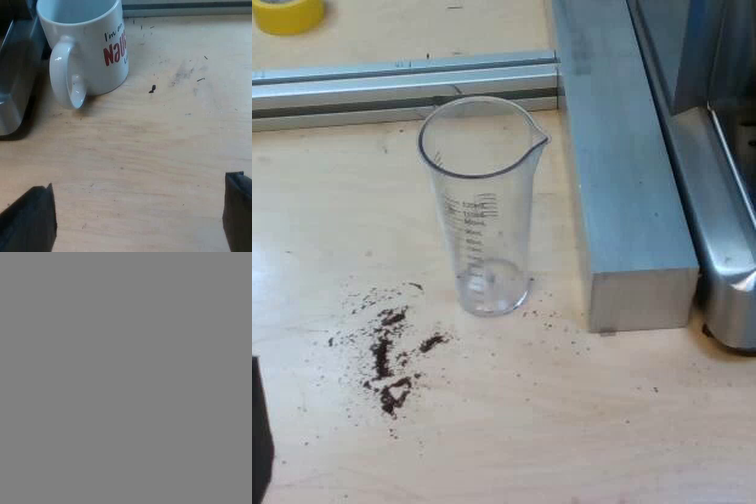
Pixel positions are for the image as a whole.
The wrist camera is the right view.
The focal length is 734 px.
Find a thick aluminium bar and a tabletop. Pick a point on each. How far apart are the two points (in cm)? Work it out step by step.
Thick aluminium bar: at (621, 163), depth ≈ 39.5 cm
Tabletop: at (252, 249), depth ≈ 43.5 cm
Offset across the image ≈ 21.6 cm
Depth offset = 43.5 - 39.5 = 4.0 cm
Total distance = √(offset across the image² + depth offset²) = √(21.6² + 4.0²) = 22.0 cm
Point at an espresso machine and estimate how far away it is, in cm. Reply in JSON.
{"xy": [737, 163], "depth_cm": 38.2}
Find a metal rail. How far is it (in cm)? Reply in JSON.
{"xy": [347, 84], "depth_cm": 48.5}
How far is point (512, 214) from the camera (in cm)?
33.5
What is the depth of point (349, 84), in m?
0.485
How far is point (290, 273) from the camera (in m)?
0.421
